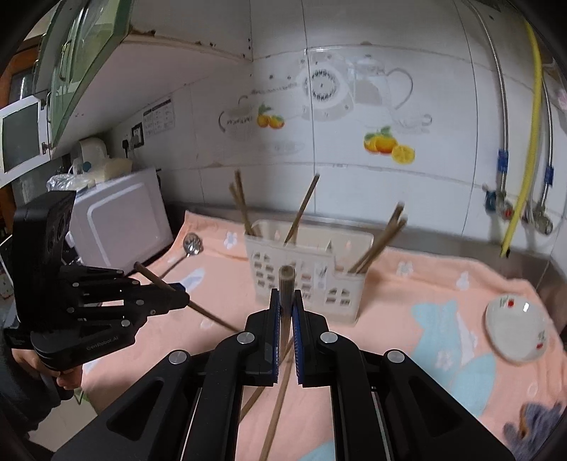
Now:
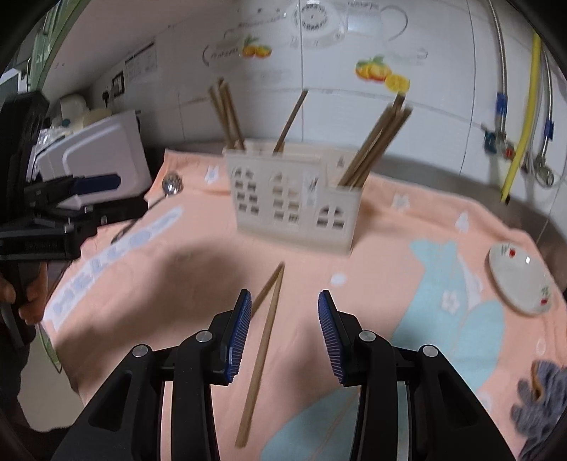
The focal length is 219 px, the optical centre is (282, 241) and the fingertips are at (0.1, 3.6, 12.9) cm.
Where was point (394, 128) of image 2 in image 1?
[393, 235]
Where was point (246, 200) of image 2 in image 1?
[264, 278]
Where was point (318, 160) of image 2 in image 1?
[328, 253]
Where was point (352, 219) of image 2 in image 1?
[357, 297]
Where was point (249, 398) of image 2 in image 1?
[266, 443]
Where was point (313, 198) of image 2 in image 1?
[323, 283]
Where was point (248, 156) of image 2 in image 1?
[265, 244]
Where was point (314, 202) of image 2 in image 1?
[324, 286]
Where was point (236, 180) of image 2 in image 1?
[255, 261]
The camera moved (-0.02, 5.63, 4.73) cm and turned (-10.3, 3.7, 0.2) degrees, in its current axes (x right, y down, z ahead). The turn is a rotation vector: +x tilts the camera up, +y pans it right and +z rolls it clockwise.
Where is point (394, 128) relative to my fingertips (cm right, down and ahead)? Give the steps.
Same point in image 1: (393, 235)
Lens distortion: too large to triangulate
Depth ≈ 15.2 cm
Right of the camera ≈ 9.6 cm
Down from the camera ≈ -9.7 cm
Offset = (right, down, depth) - fingertips = (9.6, -9.7, 15.2) - (0.1, 3.6, 12.9) = (9.5, -13.3, 2.3) cm
Would the fingertips close on that exact spot? no
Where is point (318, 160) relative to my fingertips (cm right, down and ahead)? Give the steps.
Same point in image 1: (328, 253)
Lens distortion: too large to triangulate
Depth ≈ 23.4 cm
Right of the camera ≈ 4.1 cm
Down from the camera ≈ -9.2 cm
Offset = (right, down, depth) - fingertips = (4.1, -9.2, 23.4) - (0.1, 3.6, 12.9) = (4.0, -12.8, 10.5) cm
Would the fingertips close on that exact spot? no
